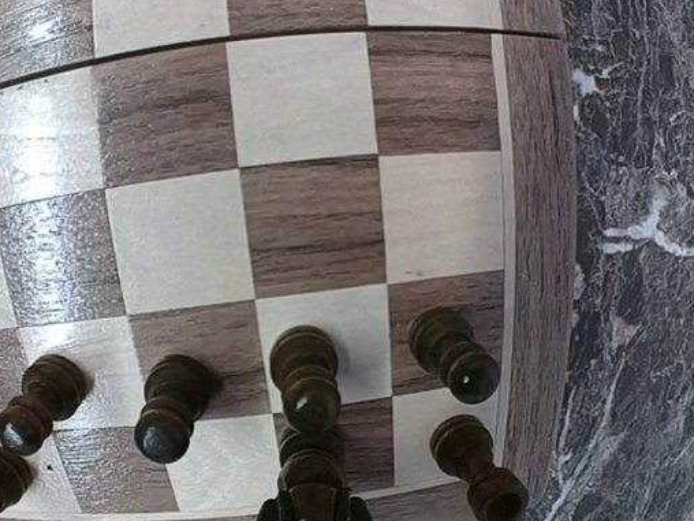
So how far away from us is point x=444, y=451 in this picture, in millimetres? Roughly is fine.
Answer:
113 millimetres
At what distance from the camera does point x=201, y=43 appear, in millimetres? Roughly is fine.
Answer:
90 millimetres
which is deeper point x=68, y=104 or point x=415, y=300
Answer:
point x=415, y=300
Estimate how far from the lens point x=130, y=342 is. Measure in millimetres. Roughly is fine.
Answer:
100 millimetres
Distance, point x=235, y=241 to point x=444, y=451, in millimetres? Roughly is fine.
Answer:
74 millimetres
